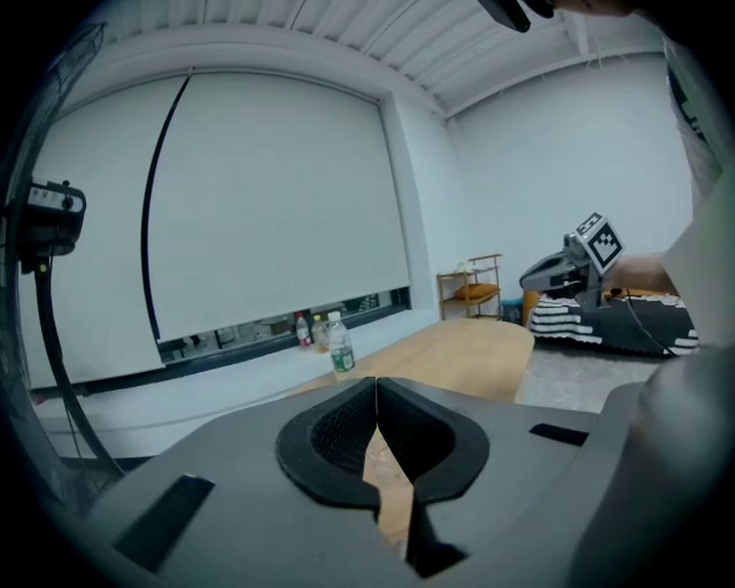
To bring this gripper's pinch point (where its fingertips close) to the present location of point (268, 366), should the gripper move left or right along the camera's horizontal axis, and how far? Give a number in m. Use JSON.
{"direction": "left", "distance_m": 0.546}

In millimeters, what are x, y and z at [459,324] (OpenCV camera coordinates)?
(454, 163, 827)

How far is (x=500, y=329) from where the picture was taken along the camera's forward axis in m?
0.669

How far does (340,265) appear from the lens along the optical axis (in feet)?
3.617

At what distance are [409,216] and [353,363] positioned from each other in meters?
1.265

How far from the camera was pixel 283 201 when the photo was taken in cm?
87.9

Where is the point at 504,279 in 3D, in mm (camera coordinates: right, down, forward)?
(1477, -146, 1647)

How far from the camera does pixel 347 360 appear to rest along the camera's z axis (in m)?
0.448

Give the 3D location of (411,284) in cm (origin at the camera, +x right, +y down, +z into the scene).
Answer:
(34.6, -7.4, 146.8)

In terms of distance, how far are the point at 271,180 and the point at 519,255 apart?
2253mm

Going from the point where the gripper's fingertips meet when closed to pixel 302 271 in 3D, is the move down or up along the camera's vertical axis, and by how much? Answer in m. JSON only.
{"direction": "up", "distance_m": 0.177}

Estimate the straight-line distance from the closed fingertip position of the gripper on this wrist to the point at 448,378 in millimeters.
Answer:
437

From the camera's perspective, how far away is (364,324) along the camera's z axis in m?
1.322

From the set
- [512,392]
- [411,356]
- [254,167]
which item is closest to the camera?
[512,392]

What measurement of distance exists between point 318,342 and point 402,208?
1.231 m

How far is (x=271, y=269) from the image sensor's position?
0.865 meters

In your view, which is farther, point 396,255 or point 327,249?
point 396,255

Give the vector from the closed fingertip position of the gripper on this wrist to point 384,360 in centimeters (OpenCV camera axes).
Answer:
(3.9, 19.7, 51.0)

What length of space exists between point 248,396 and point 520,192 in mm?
2683

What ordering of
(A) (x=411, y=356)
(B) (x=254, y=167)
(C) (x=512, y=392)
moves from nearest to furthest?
(C) (x=512, y=392)
(A) (x=411, y=356)
(B) (x=254, y=167)

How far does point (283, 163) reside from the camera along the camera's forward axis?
0.855 meters

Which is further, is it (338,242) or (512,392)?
(338,242)

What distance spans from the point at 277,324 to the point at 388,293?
0.979 meters

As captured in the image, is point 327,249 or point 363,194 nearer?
point 327,249

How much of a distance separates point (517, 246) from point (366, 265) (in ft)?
5.310

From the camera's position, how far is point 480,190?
1623 millimetres

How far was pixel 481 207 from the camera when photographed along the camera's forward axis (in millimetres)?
1666
